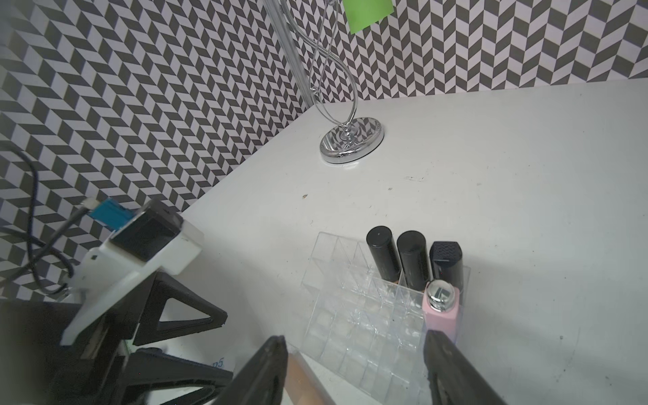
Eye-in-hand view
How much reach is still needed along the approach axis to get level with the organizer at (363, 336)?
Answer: 3.5 in
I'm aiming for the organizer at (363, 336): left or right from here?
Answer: Right
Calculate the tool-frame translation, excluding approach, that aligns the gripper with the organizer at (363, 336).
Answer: 0.8 in right; 4.6 in down
